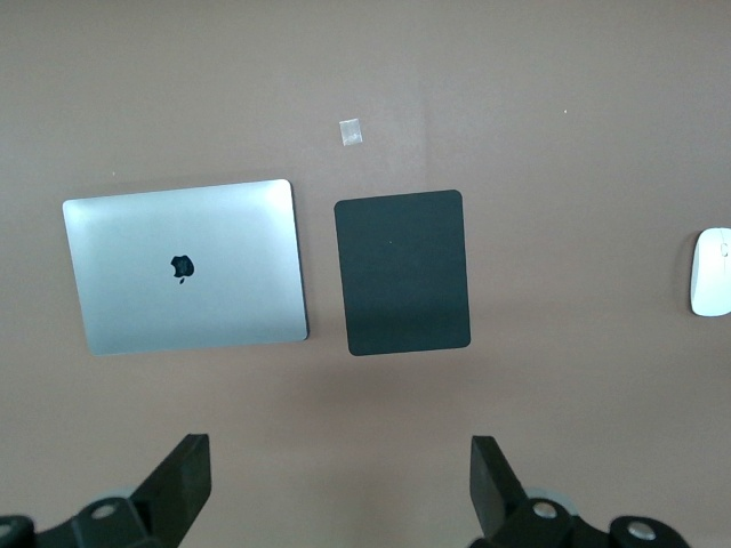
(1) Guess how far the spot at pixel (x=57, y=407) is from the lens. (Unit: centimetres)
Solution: About 63.4 centimetres
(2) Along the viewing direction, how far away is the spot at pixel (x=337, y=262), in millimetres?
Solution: About 580 millimetres
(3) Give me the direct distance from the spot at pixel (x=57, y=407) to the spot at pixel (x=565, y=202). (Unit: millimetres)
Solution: About 757 millimetres
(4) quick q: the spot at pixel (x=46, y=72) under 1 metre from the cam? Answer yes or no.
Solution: Yes
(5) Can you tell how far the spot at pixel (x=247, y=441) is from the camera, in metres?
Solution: About 0.630 metres
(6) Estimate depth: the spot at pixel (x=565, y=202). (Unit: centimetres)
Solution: About 55.4 centimetres
